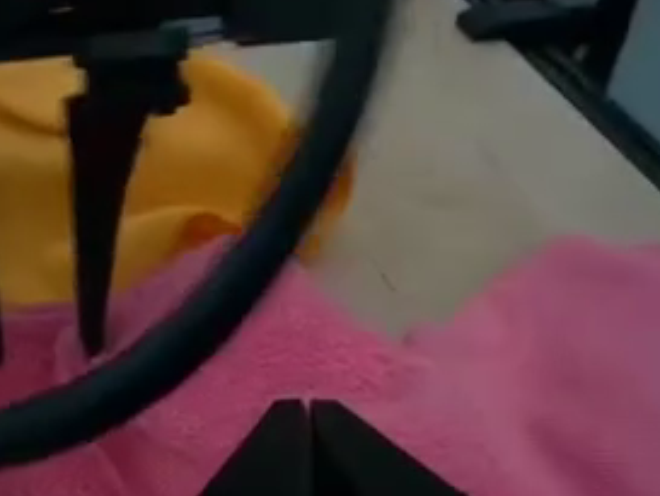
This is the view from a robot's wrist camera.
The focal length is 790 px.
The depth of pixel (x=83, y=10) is 18.2 cm.
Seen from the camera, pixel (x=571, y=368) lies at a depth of 23.1 cm.
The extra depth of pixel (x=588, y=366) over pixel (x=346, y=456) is 14.6 cm.
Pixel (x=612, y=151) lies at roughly 34.9 cm from the camera.
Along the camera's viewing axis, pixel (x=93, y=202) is 20.1 cm out.
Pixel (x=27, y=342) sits 22.9 cm from the camera.
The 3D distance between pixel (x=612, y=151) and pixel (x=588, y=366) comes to 14.7 cm.
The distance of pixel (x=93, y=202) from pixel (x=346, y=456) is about 13.8 cm.
